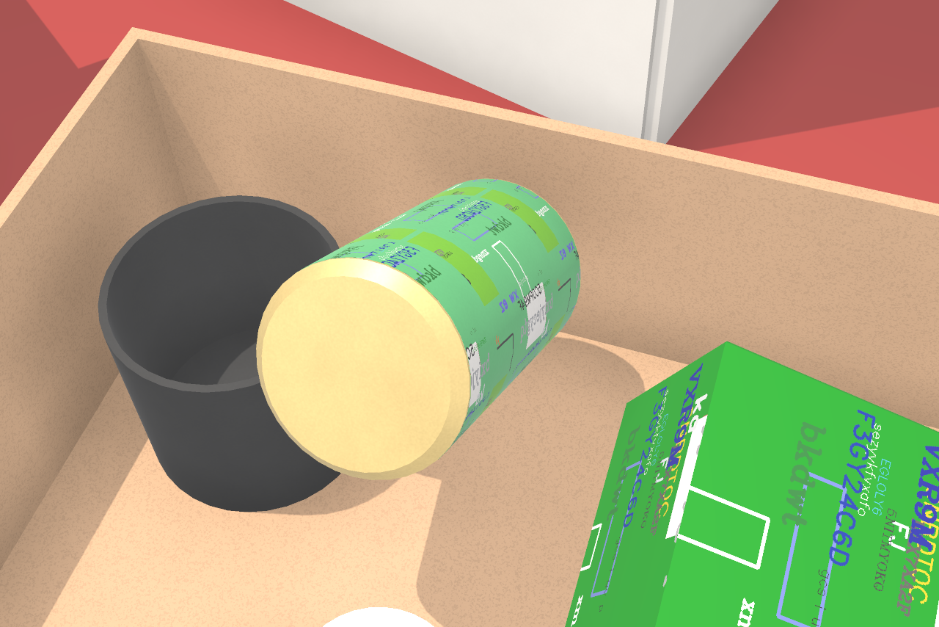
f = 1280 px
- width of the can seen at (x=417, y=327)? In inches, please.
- Around 2.5 in.
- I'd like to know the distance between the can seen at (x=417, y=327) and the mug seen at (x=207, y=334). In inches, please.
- Around 8.1 in.
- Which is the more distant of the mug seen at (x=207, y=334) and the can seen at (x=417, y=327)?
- The mug.
